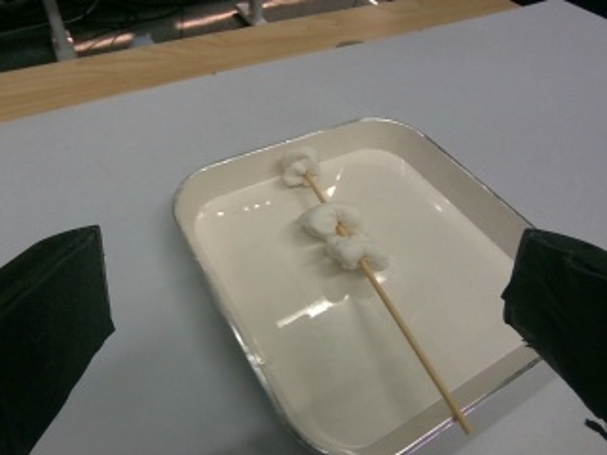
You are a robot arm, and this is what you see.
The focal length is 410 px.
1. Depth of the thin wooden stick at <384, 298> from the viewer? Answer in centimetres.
The thin wooden stick at <384, 298> sits about 17.5 cm away.
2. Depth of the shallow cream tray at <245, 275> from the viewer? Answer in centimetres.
The shallow cream tray at <245, 275> sits about 18.7 cm away.
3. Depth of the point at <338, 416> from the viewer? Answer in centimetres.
The point at <338, 416> sits about 15.4 cm away.
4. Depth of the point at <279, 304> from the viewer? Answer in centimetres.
The point at <279, 304> sits about 18.1 cm away.
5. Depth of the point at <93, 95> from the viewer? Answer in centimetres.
The point at <93, 95> sits about 29.7 cm away.
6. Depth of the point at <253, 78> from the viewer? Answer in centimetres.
The point at <253, 78> sits about 29.7 cm away.
